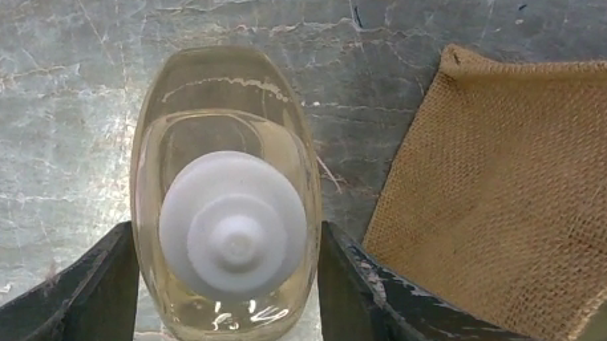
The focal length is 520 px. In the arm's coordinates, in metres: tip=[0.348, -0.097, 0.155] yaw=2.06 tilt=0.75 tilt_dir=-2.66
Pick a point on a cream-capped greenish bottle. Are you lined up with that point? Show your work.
Cream-capped greenish bottle: pixel (226, 215)
Spot straight below the gripper: (228, 234)
Offset right in the picture ≈ 0.000 m
Offset up in the picture ≈ 0.016 m
Picture right, in the arm's axes = (cos(yaw), sin(yaw)) = (cos(2.06), sin(2.06)) = (-0.470, 0.883)
Picture up, in the arm's axes = (-sin(yaw), cos(yaw)) = (-0.883, -0.470)
Move = offset right × picture right + offset up × picture up = 0.000 × (-0.470, 0.883) + 0.016 × (-0.883, -0.470) = (-0.014, -0.008) m
New position = tip + move = (0.348, -0.097) + (-0.014, -0.008) = (0.334, -0.105) m
Distance to move = √((-0.014)² + (-0.008)²) = 0.016 m
Lined up (within 0.02 m)? 0.016 < 0.02, so yes
